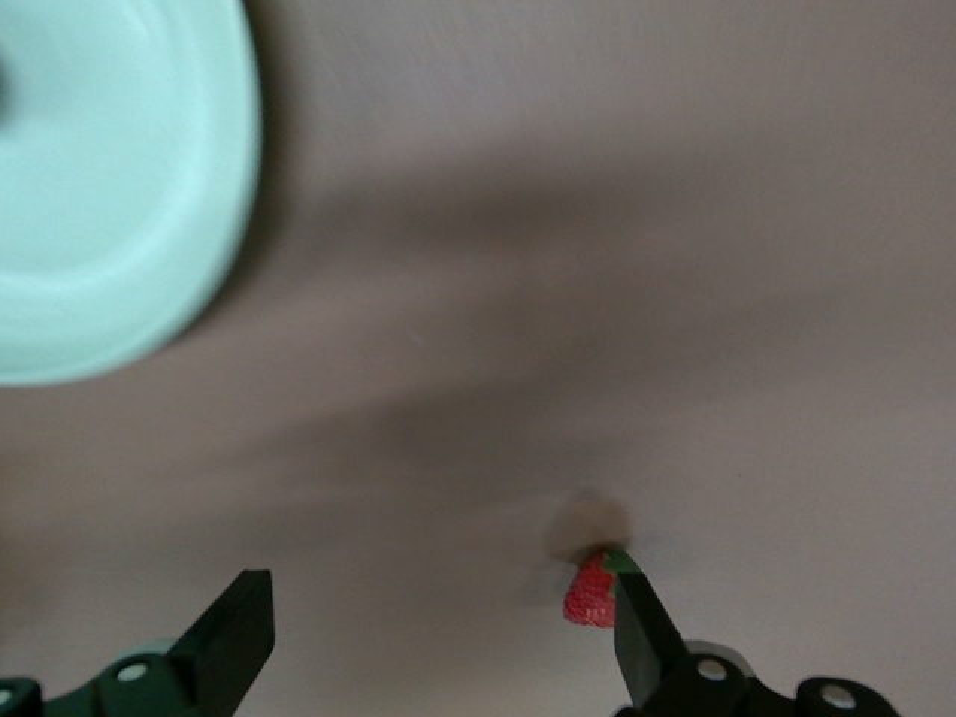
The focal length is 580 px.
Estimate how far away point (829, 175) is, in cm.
19.4
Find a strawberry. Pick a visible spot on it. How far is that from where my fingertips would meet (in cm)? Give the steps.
Where the fingertips would meet: pixel (446, 583), depth: about 16.4 cm
Strawberry: pixel (589, 601), depth: about 25.4 cm
Forward = object depth - fingertip depth = 25.4 - 16.4 = 9.0 cm
Right of the fingertips: about 5.7 cm
Down from the fingertips: about 4.2 cm
Distance = sqrt(forward^2 + right^2 + down^2) = sqrt(9.0^2 + 5.7^2 + 4.2^2) = 11.5 cm
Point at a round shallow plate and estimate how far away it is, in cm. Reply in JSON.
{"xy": [130, 96], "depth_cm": 17.7}
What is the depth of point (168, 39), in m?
0.170
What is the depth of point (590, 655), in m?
0.294
